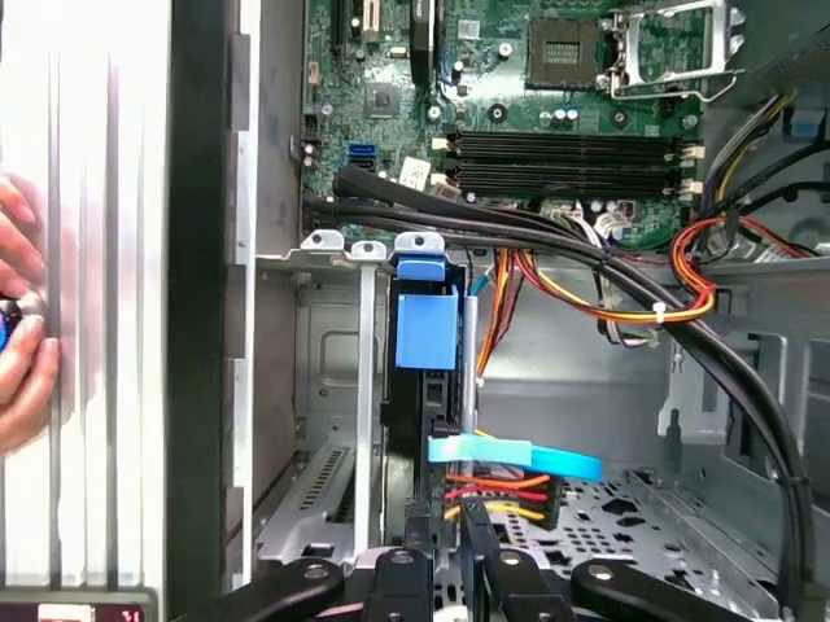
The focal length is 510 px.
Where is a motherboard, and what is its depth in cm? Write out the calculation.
Position in the image: (476, 103)
Edge pixels: (303, 117), (696, 125)
Size in the image = √((696 - 303)² + (125 - 117)²) = 393 px
True size ≈ 24.1 cm
Distance = focal length · true size / size in the image = 510 · 24.1 / 393 = 31.3 cm
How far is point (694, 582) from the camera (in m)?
0.216
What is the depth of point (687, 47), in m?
0.310
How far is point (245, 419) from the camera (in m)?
0.176
